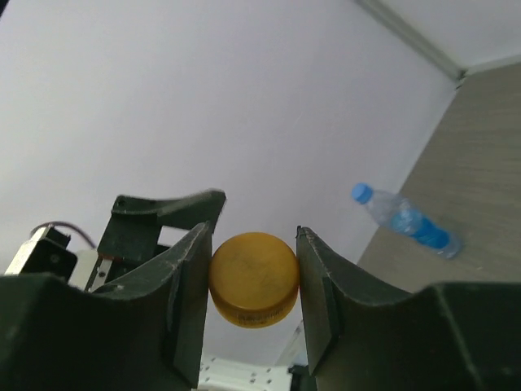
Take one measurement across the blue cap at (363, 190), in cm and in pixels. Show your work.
Real size ~ 3.1 cm
Opposite edges: (355, 199), (369, 185)
Size in pixels = sqrt((369 - 355)**2 + (199 - 185)**2) = 20 px
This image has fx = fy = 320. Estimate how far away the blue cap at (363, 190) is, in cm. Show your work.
Depth = focal length * real size / size in pixels = 320 * 3.1 / 20 = 49.6 cm
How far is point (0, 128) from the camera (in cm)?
65.4
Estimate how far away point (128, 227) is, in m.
0.301
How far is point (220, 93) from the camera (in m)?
0.728
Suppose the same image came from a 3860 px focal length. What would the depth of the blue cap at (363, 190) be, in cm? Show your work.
Depth = focal length * real size / size in pixels = 3860 * 3.1 / 20 = 598.3 cm
